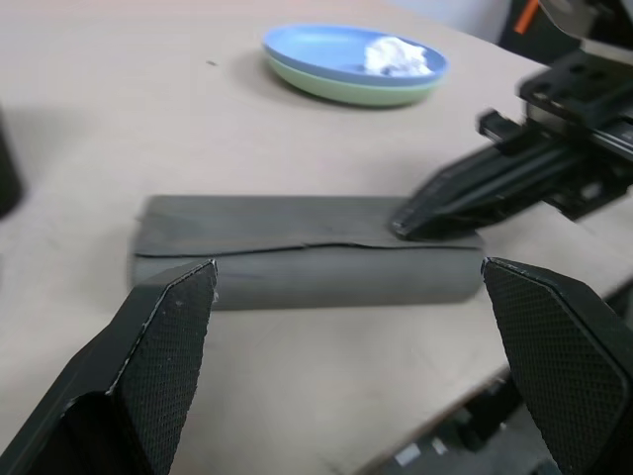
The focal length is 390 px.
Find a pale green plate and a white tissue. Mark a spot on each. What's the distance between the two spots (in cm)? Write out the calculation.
Pale green plate: pixel (359, 94), depth ~ 34.3 cm
White tissue: pixel (390, 56), depth ~ 37.8 cm
Offset across the image ~ 6.0 cm
Depth offset = 37.8 - 34.3 = 3.5 cm
Total distance = sqrt(offset across the image**2 + depth offset**2) = sqrt(6.0**2 + 3.5**2) = 6.9 cm
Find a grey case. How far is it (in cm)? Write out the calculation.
Pixel: (287, 251)
Edge pixels: (133, 252), (482, 252)
Size in pixels = 482 - 133 = 349 px
True size ~ 14.5 cm
Distance from the camera = focal length * true size / size in pixels = 390 * 14.5 / 349 = 16.2 cm
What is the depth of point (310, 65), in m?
0.33
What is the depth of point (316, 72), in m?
0.33
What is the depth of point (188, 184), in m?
0.23
